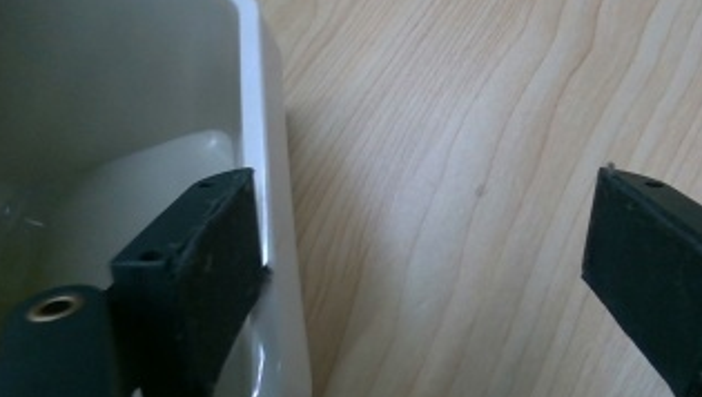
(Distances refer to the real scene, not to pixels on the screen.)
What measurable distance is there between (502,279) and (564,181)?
0.041m

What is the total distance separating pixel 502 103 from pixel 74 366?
16.1 centimetres

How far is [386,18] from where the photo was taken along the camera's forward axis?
8.60 inches

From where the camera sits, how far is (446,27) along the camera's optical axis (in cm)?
20.5

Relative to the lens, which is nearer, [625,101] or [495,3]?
[625,101]

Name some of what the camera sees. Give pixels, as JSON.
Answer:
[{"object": "white rim wall", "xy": [273, 235]}]

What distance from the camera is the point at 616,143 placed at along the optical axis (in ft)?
0.523

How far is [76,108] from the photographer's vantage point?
0.618 ft

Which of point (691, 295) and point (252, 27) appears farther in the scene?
point (252, 27)

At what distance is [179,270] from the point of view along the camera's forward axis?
0.236ft

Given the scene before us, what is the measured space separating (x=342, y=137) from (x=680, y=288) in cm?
14.2

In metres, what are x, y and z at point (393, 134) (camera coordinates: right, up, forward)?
(0.017, 0.025, 0.189)

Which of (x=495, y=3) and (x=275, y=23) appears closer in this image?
(x=495, y=3)

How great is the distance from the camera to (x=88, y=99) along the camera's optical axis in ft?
0.611

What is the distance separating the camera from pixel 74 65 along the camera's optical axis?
6.98 inches

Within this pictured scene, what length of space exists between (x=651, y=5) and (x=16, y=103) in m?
0.239

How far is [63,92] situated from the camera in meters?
0.183

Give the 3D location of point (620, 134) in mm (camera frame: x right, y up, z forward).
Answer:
(93, 22, 160)
